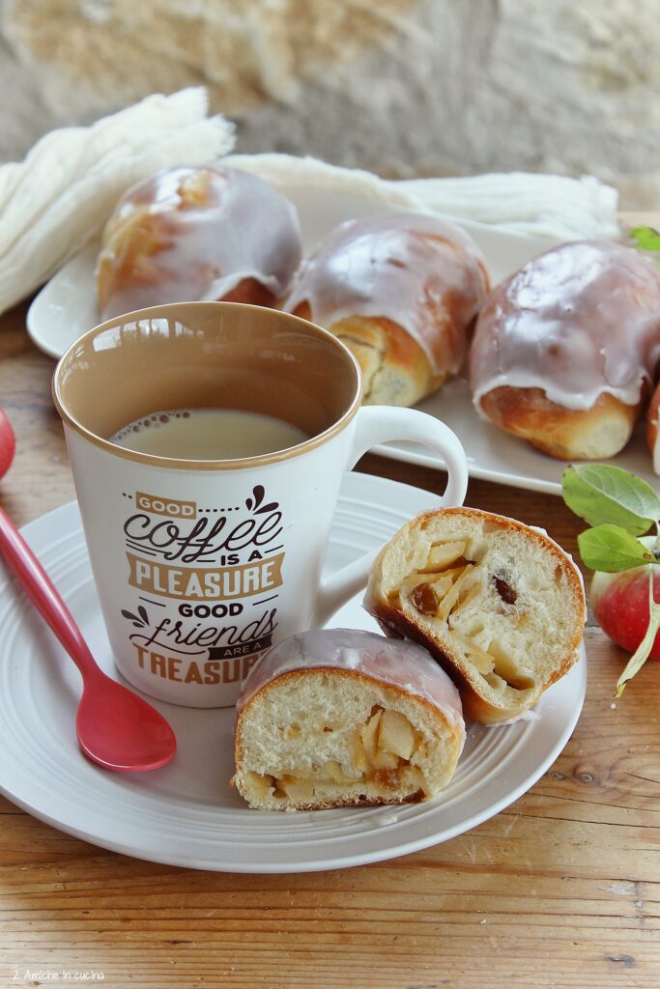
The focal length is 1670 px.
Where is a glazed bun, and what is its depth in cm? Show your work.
Location: (345, 724)
Edge pixels: (235, 736), (460, 712)
Size in the image = sqrt((460 - 235)^2 + (736 - 712)^2) = 226 px
Actual size ≈ 6.5 cm
Depth = focal length * actual size / size in the image = 1670 * 6.5 / 226 = 48.0 cm
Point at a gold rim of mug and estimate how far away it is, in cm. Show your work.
Location: (209, 465)
Edge pixels: (54, 394), (360, 400)
Size in the image = sqrt((360 - 54)^2 + (400 - 394)^2) = 306 px
Actual size ≈ 8.7 cm
Depth = focal length * actual size / size in the image = 1670 * 8.7 / 306 = 47.5 cm
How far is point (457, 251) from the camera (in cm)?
73.4
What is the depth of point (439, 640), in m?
0.495
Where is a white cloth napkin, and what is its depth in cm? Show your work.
Location: (462, 196)
Edge pixels: (224, 160), (614, 213)
Size in the image = sqrt((614 - 224)^2 + (213 - 160)^2) = 394 px
Actual size ≈ 20.7 cm
Depth = focal length * actual size / size in the image = 1670 * 20.7 / 394 = 87.7 cm
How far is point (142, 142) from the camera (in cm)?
82.5
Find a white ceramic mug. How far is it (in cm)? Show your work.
Location: (222, 513)
Edge pixels: (187, 703), (246, 305)
Size in the image = sqrt((246 - 187)^2 + (703 - 305)^2) = 402 px
Actual size ≈ 12.2 cm
Depth = focal length * actual size / size in the image = 1670 * 12.2 / 402 = 50.7 cm
